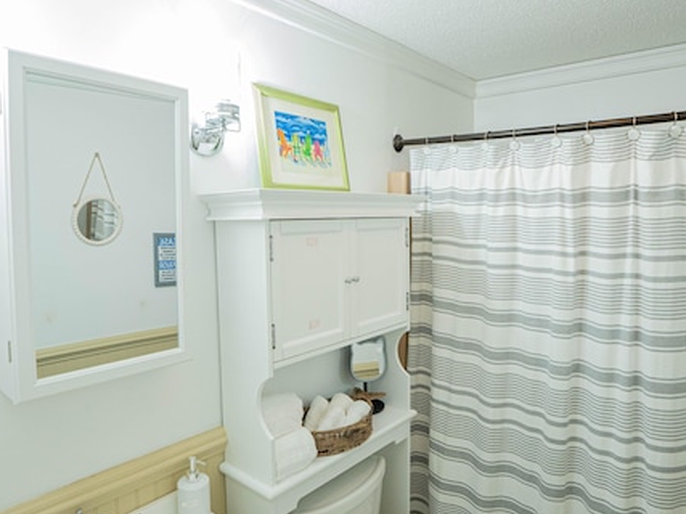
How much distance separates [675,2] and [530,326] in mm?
1259

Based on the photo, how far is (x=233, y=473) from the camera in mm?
1465

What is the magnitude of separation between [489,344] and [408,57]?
1.30m

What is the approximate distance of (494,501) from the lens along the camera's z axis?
1988mm

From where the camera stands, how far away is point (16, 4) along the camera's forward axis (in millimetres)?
1043

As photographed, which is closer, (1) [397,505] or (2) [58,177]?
(2) [58,177]

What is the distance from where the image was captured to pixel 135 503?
4.32ft

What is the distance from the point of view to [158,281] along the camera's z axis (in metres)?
1.23

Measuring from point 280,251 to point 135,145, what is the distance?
465 mm

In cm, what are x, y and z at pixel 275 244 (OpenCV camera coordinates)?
(-19, -4, 134)

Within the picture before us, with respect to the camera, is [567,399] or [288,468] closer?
[288,468]

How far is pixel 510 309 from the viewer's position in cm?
191

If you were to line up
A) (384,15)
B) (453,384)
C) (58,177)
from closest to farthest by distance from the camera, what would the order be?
(58,177) → (384,15) → (453,384)

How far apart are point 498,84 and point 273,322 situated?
1.96 m

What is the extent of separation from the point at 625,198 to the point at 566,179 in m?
0.20

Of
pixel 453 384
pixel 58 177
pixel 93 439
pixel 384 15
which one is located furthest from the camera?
pixel 453 384

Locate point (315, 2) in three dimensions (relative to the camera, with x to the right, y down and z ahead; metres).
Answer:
(-0.09, -0.88, 1.61)

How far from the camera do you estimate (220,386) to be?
60.1 inches

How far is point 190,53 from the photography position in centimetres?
137

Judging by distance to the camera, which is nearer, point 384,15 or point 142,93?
point 142,93

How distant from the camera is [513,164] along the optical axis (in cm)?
186

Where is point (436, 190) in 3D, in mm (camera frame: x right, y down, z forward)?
(400, -290, 2033)

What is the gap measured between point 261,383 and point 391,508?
1007mm
